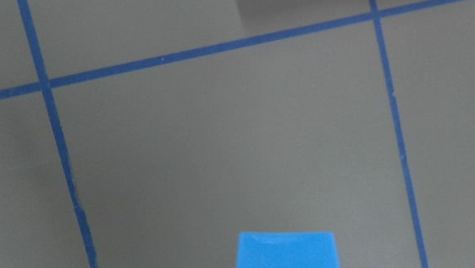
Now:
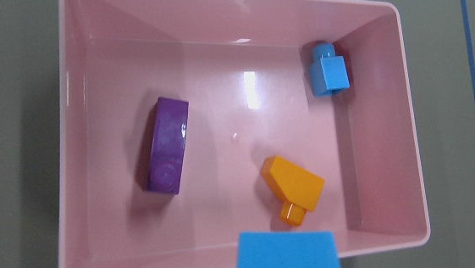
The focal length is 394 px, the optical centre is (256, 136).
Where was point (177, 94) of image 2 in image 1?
out of view
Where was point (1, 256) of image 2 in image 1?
out of view
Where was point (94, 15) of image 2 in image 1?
out of view
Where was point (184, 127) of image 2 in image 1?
out of view
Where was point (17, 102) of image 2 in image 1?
out of view
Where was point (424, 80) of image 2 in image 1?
out of view
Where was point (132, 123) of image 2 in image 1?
out of view
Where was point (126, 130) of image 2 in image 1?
out of view
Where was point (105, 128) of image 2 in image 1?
out of view
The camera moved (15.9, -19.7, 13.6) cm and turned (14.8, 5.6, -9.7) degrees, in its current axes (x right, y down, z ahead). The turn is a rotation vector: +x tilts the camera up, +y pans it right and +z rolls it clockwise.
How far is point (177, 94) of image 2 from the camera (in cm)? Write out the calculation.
In image 1: out of view, so can't triangulate
Estimated depth ≈ 42.8 cm
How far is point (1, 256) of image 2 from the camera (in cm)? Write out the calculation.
In image 1: out of view, so can't triangulate
Estimated depth ≈ 35.2 cm
